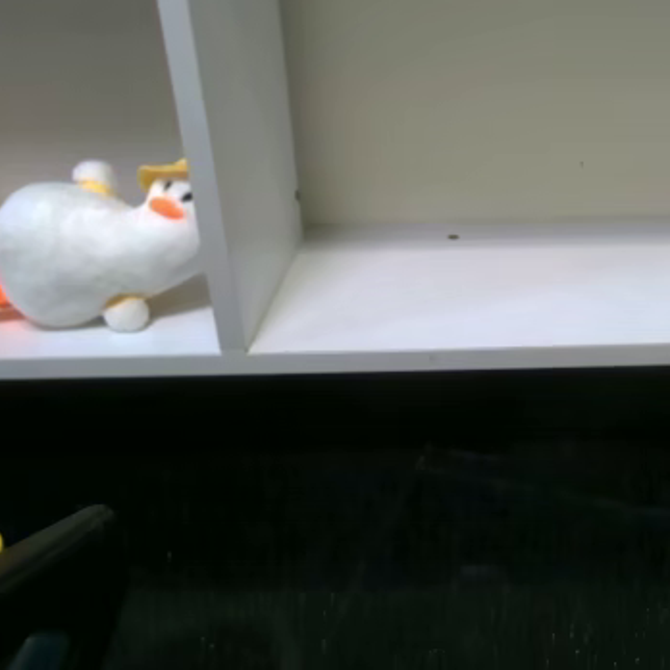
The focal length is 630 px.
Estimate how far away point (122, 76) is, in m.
0.412
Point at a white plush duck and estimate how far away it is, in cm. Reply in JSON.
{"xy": [89, 255], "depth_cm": 31.9}
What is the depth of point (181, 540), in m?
0.320
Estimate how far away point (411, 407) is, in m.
0.412
